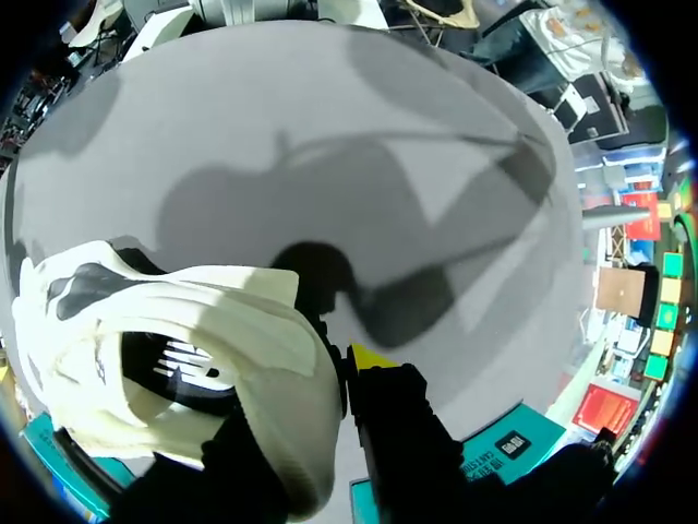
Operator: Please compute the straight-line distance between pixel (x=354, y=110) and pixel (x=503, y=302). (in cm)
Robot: ~28.6 cm.
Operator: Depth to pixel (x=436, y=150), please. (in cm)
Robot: ~20.8 cm.
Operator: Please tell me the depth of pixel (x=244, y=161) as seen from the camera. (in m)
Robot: ~0.168 m.
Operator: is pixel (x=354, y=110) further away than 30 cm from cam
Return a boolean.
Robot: False
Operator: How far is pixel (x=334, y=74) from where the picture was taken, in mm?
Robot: ~178 mm.
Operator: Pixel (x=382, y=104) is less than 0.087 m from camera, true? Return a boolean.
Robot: False
